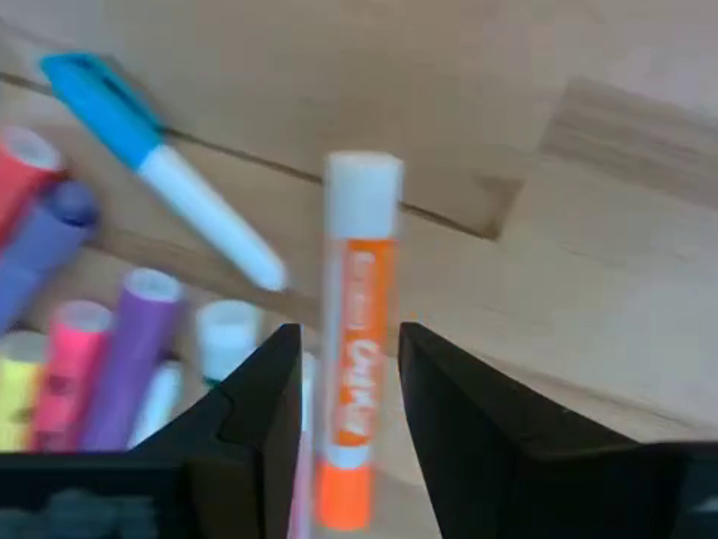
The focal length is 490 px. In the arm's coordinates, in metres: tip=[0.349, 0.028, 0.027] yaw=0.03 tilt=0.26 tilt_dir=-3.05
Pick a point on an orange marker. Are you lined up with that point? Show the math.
Orange marker: pixel (355, 352)
Spot straight below the gripper: (375, 302)
Error right in the image ≈ -0.004 m
Error up in the image ≈ -0.015 m
Image right, in the arm's axes = (cos(yaw), sin(yaw)) = (cos(0.03), sin(0.03)) = (1.000, 0.030)
Image up, in the arm's axes = (-sin(yaw), cos(yaw)) = (-0.030, 1.000)
Move = error right * image right + error up * image up = -0.004 * (1.000, 0.030) + (-0.015) * (-0.030, 1.000) = (-0.004, -0.015) m
New position = tip + move = (0.349, 0.028) + (-0.004, -0.015) = (0.345, 0.013) m
Length of the move = sqrt((-0.004)^2 + (-0.015)^2) = 0.016 m
Lined up (within 0.02 m)? 0.016 < 0.02, so yes
